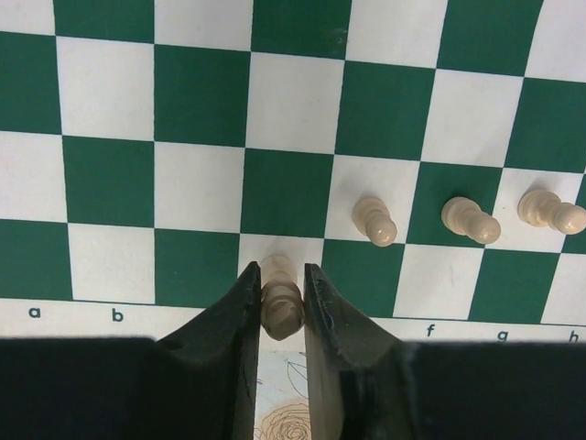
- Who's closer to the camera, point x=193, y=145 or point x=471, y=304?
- point x=193, y=145
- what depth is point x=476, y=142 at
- 168 mm
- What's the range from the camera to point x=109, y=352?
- 33 mm
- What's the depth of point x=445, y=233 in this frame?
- 178 mm
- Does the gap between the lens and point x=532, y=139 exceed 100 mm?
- yep
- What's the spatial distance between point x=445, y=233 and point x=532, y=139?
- 53 mm
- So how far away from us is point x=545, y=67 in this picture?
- 161 mm
